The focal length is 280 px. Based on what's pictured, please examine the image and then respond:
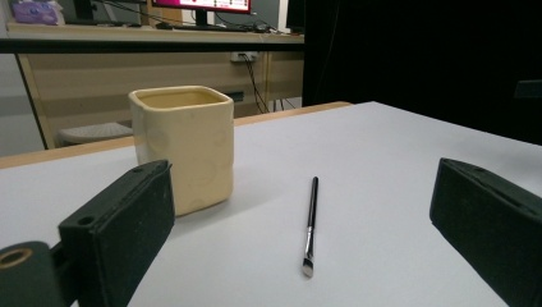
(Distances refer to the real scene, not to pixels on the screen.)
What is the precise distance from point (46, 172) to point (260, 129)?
1.037ft

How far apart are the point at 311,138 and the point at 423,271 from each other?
29.3cm

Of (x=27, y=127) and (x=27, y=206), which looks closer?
(x=27, y=206)

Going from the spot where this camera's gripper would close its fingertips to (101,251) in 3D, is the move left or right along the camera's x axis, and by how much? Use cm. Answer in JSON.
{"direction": "left", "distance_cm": 4.5}

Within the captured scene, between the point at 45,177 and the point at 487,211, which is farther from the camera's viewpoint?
the point at 45,177

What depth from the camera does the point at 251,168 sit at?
372mm

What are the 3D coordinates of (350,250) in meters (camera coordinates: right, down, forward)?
(0.071, 0.085, 0.242)

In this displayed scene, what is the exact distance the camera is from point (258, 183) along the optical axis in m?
0.336

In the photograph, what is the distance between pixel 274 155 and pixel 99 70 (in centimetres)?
120.3

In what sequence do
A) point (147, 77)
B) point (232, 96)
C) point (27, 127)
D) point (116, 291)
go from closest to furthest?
point (116, 291) < point (27, 127) < point (147, 77) < point (232, 96)

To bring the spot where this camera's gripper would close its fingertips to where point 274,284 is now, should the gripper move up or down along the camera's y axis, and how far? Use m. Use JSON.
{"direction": "down", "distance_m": 0.091}

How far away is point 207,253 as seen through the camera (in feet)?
0.750

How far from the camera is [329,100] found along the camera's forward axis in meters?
1.708

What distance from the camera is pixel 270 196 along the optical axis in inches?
12.29

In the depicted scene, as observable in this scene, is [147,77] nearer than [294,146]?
No

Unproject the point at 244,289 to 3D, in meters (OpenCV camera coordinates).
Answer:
(-0.018, 0.099, 0.199)

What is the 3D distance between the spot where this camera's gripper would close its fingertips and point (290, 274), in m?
0.134

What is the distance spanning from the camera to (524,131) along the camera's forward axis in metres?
0.926

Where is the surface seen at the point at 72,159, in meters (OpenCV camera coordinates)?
(-0.264, 0.008, 0.366)

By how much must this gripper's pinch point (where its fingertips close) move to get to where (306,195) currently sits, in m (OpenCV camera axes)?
(0.030, 0.042, 0.206)

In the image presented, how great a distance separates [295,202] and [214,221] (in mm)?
91

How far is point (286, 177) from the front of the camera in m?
0.355

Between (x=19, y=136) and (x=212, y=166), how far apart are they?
1.297 meters

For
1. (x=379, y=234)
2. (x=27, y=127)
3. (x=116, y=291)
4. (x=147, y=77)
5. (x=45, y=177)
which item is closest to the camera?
(x=116, y=291)

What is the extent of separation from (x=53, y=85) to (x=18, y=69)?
11.9cm

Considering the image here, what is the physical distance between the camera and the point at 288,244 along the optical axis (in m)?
0.243

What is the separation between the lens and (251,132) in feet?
1.635
